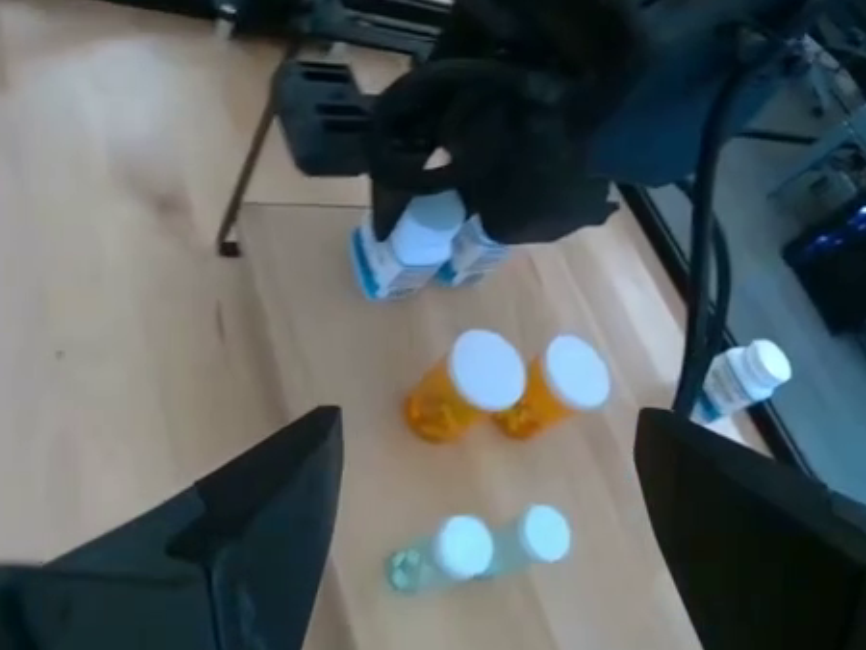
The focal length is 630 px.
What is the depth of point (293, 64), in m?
0.268
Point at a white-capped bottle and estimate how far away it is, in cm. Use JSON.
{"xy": [753, 370], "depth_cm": 52.7}
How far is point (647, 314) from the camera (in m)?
0.614
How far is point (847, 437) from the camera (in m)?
2.263
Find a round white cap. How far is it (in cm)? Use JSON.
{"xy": [462, 539], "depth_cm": 27.2}
